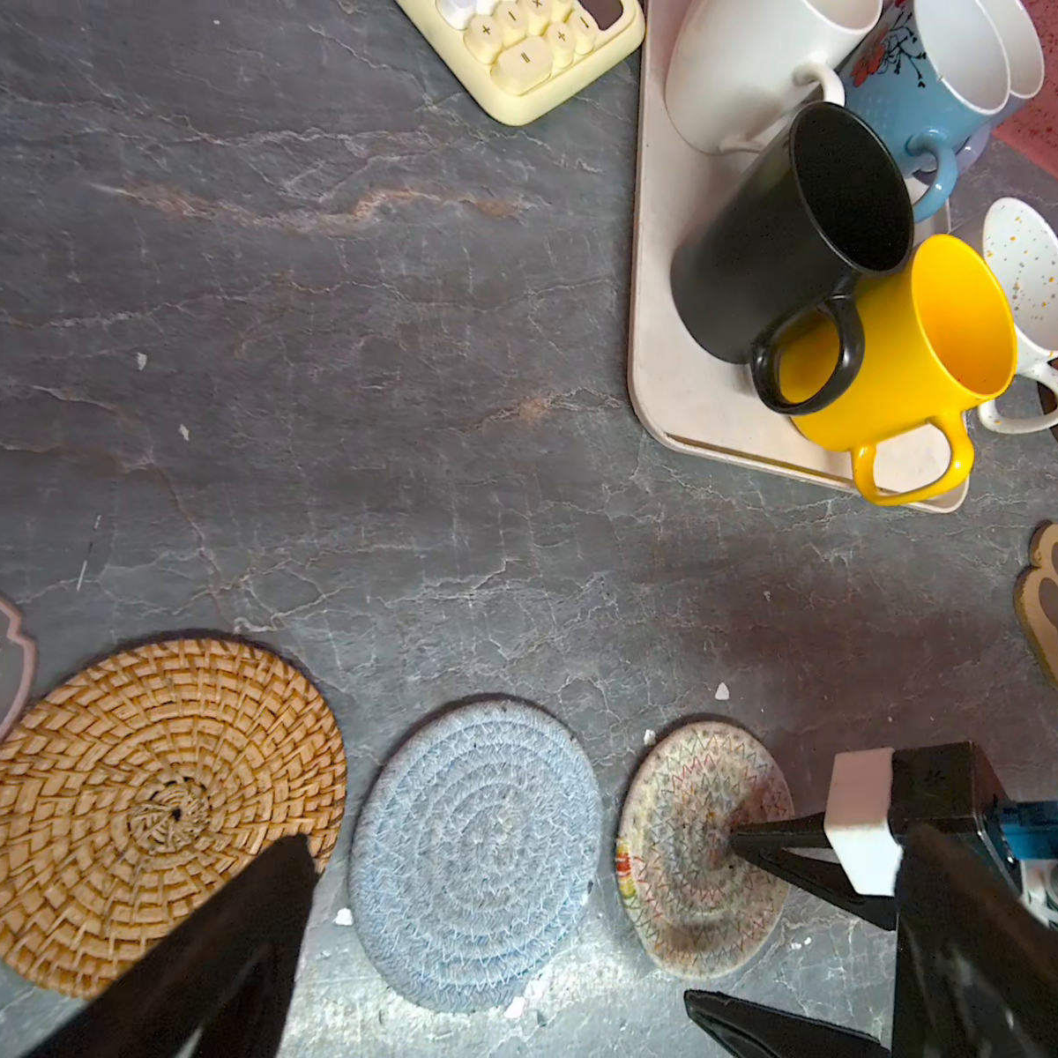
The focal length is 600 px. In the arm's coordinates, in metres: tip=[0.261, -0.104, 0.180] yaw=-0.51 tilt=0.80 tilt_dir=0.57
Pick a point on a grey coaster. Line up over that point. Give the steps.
Grey coaster: pixel (480, 821)
Where the gripper would land: (418, 749)
Offset right in the image ≈ 0.026 m
Offset up in the image ≈ -0.028 m
Image right, in the arm's axes = (cos(yaw), sin(yaw)) = (cos(-0.51), sin(-0.51)) = (0.873, -0.488)
Image up, in the arm's axes = (-sin(yaw), cos(yaw)) = (0.488, 0.873)
Move = offset right · image right + offset up · image up = 0.026 · (0.873, -0.488) + (-0.028) · (0.488, 0.873) = (0.009, -0.037) m
New position = tip + move = (0.261, -0.104) + (0.009, -0.037) = (0.270, -0.141) m
Distance to move = √(0.009² + (-0.037)²) = 0.038 m
Already lined up (within 0.02 m)? 0.038 ≥ 0.02, so no
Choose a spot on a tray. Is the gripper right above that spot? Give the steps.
Tray: pixel (703, 413)
Where the gripper would land: (418, 749)
Offset right in the image ≈ 0.147 m
Offset up in the image ≈ 0.160 m
Image right, in the arm's axes = (cos(yaw), sin(yaw)) = (cos(-0.51), sin(-0.51)) = (0.873, -0.488)
Image up, in the arm's axes = (-sin(yaw), cos(yaw)) = (0.488, 0.873)
Move = offset right · image right + offset up · image up = 0.147 · (0.873, -0.488) + 0.160 · (0.488, 0.873) = (0.206, 0.068) m
New position = tip + move = (0.261, -0.104) + (0.206, 0.068) = (0.467, -0.036) m
Distance to move = √(0.206² + 0.068²) = 0.217 m
Lined up (within 0.02 m)? 0.217 ≥ 0.02, so no
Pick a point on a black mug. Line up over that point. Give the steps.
Black mug: pixel (808, 229)
Where the gripper would land: (418, 749)
Offset right in the image ≈ 0.137 m
Offset up in the image ≈ 0.203 m
Image right, in the arm's axes = (cos(yaw), sin(yaw)) = (cos(-0.51), sin(-0.51)) = (0.873, -0.488)
Image up, in the arm's axes = (-sin(yaw), cos(yaw)) = (0.488, 0.873)
Move = offset right · image right + offset up · image up = 0.137 · (0.873, -0.488) + 0.203 · (0.488, 0.873) = (0.219, 0.110) m
New position = tip + move = (0.261, -0.104) + (0.219, 0.110) = (0.480, 0.006) m
Distance to move = √(0.219² + 0.110²) = 0.245 m
Already lined up (within 0.02 m)? 0.245 ≥ 0.02, so no
